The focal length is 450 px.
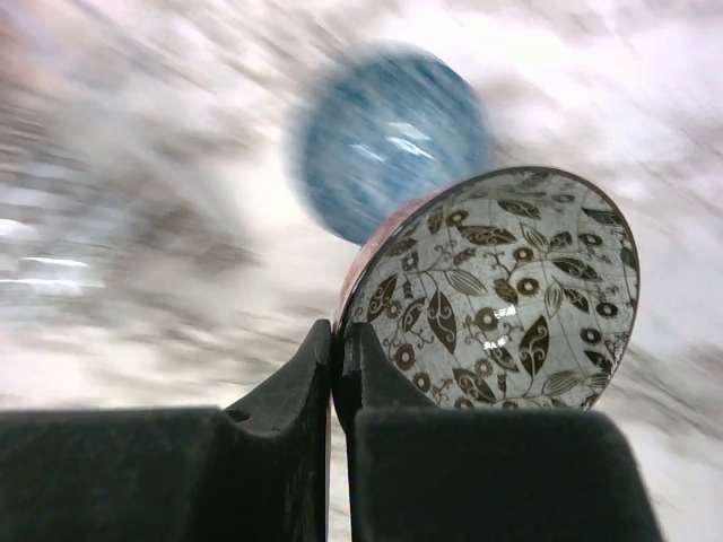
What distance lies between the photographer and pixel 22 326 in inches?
17.88

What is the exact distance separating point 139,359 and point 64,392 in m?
0.103

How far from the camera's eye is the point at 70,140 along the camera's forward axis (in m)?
0.424

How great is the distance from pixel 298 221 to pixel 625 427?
0.909 ft

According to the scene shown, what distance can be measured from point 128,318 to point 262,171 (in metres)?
0.192

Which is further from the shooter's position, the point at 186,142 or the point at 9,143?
the point at 9,143

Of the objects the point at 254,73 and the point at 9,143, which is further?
the point at 9,143

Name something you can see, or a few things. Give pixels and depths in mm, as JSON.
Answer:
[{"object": "pink-red bowl", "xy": [496, 282], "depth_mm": 182}]

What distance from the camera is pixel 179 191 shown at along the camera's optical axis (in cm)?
39.2

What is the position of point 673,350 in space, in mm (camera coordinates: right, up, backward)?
(201, -50, -285)

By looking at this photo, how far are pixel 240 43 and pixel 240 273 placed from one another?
19.4 centimetres

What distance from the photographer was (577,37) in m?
0.295

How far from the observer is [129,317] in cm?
41.2

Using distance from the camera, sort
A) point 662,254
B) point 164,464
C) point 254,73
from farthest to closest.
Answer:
point 254,73, point 662,254, point 164,464

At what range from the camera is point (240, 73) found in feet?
1.219

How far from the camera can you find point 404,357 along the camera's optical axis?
0.174 m

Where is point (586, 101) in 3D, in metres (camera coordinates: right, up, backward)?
(0.150, 0.115, -0.295)

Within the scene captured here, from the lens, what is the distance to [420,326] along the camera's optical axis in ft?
0.585
